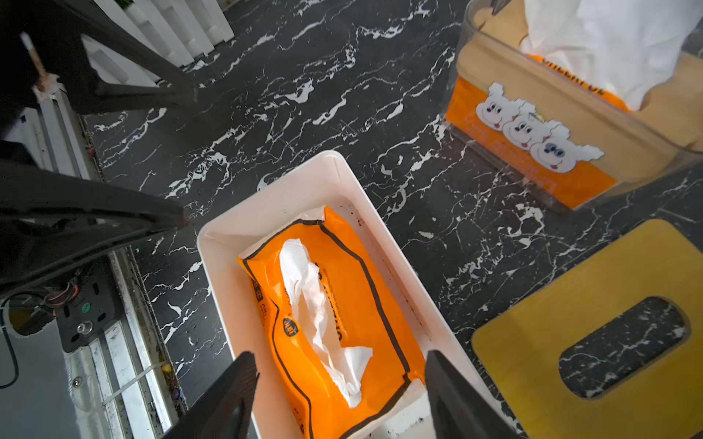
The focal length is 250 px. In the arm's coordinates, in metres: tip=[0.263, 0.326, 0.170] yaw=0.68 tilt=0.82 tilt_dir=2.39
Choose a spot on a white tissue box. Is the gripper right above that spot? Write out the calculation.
White tissue box: at (233, 229)
Where the gripper would land: (357, 346)
Error right in the image ≈ -0.107 m
Error up in the image ≈ 0.081 m
Image right, in the arm's axes = (cos(yaw), sin(yaw)) = (cos(0.68), sin(0.68)) = (0.778, 0.629)
Image up, in the arm's axes = (-sin(yaw), cos(yaw)) = (-0.629, 0.778)
Move = error right · image right + error up · image up = -0.107 · (0.778, 0.629) + 0.081 · (-0.629, 0.778) = (-0.134, -0.004) m
Target = tip + move = (0.263, 0.326) + (-0.134, -0.004) = (0.129, 0.322) m
Distance to move = √((-0.134)² + (-0.004)²) = 0.134 m
Lined up (within 0.02 m)? 0.134 ≥ 0.02, so no
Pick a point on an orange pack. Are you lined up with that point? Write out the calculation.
Orange pack: at (369, 321)
Where the gripper would land: (357, 346)
Error right in the image ≈ 0.008 m
Error up in the image ≈ 0.014 m
Image right, in the arm's axes = (cos(yaw), sin(yaw)) = (cos(0.68), sin(0.68)) = (0.778, 0.629)
Image up, in the arm's axes = (-sin(yaw), cos(yaw)) = (-0.629, 0.778)
Move = error right · image right + error up · image up = 0.008 · (0.778, 0.629) + 0.014 · (-0.629, 0.778) = (-0.003, 0.016) m
Target = tip + move = (0.263, 0.326) + (-0.003, 0.016) = (0.260, 0.342) m
Distance to move = √((-0.003)² + 0.016²) = 0.016 m
Lined up (within 0.02 m)? 0.016 < 0.02, so yes
